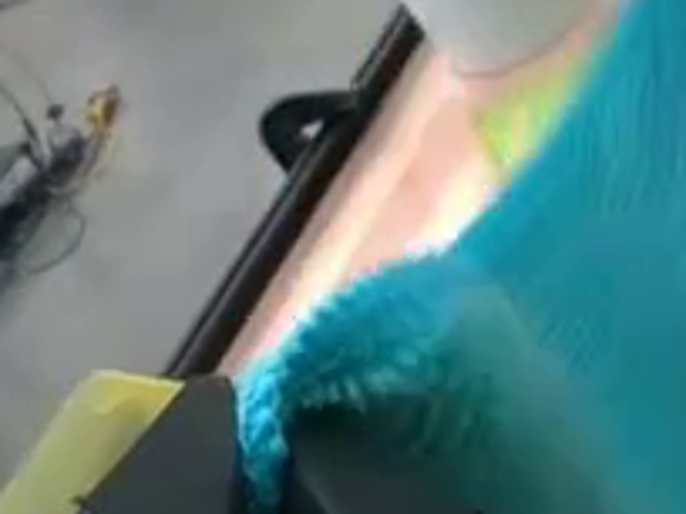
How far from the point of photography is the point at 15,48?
4.462m

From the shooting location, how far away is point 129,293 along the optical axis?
8.534 ft

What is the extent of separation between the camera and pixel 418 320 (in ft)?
0.371

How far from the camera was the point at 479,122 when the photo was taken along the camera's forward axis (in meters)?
0.647

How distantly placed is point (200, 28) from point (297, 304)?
2.965m

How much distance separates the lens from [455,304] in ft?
0.383

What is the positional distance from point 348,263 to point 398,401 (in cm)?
51.8

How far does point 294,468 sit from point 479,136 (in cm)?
56.7

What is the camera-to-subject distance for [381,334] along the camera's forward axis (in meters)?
0.111

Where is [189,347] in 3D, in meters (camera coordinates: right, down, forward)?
(-0.091, 0.053, 0.631)

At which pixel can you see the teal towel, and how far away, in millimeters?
[311,391], 103 millimeters

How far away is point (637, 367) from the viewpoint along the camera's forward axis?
0.157m

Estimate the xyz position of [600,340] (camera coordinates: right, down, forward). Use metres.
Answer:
(0.033, 0.011, 0.154)

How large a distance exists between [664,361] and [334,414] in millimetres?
76

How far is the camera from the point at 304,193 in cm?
68.5
